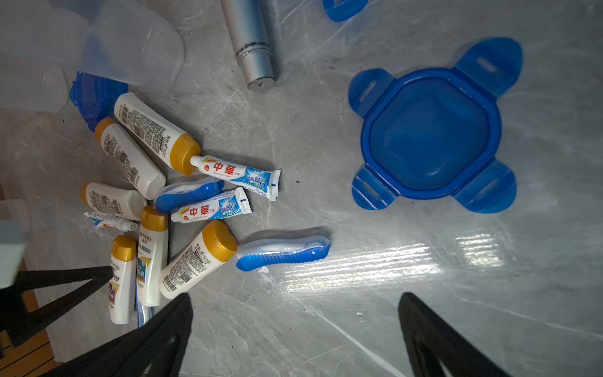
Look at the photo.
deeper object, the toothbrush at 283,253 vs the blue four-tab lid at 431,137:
The toothbrush.
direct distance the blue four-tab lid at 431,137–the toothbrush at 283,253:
15.1 cm.
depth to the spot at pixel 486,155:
14.0 cm.
